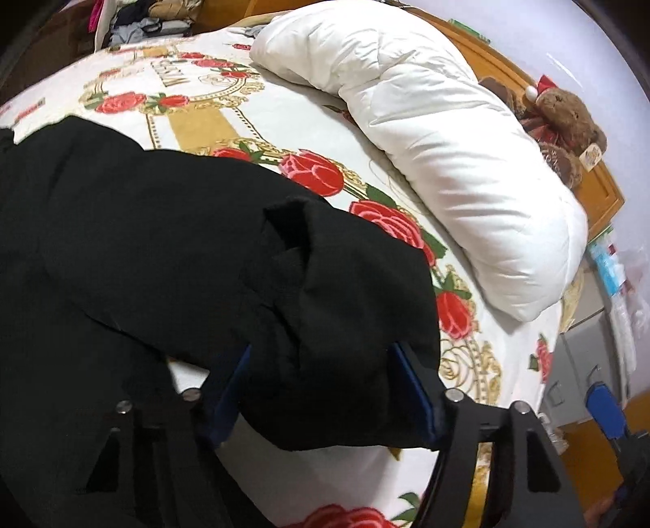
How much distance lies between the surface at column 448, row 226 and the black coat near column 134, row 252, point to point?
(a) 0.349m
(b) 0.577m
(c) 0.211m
(a)
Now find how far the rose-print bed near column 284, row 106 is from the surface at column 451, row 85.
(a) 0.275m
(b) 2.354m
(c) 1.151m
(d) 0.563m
(a)
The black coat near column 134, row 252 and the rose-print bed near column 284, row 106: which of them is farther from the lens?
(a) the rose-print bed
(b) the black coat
(a)
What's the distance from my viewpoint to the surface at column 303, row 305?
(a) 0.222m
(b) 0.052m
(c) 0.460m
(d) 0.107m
(d)
